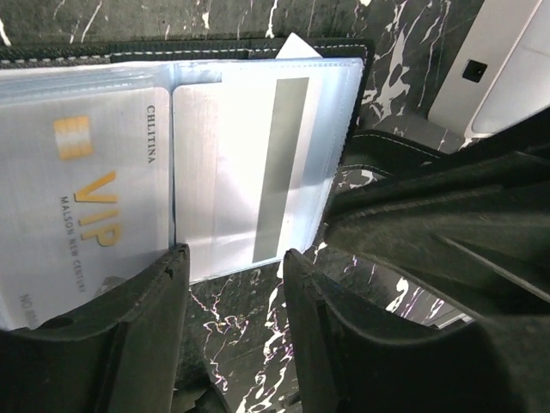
Compute the norm of the vector from the spot at [249, 386] to the spot at [107, 262]. (in mm)
about 195 millimetres

Can you tell me whether the spot at [107, 262] or the spot at [249, 386] is closer to the camera?
the spot at [107, 262]

State how much farther from the camera the spot at [339, 50] is than the spot at [97, 335]. (in mm)
about 87 millimetres

Camera-to-spot at [499, 366] range, in mm?
about 34 millimetres

If you stretched a string from the spot at [339, 50] straight to the spot at [499, 366], how long would it be, in mm?
about 133 millimetres

Please report the distance between the lens and the spot at [198, 127]. (in mm)
about 122 millimetres

how far is it the spot at [198, 127] to the spot at [97, 335]
(in mm)
about 80 millimetres

What's the camera's distance to the spot at [12, 268], in mm?
about 106 millimetres

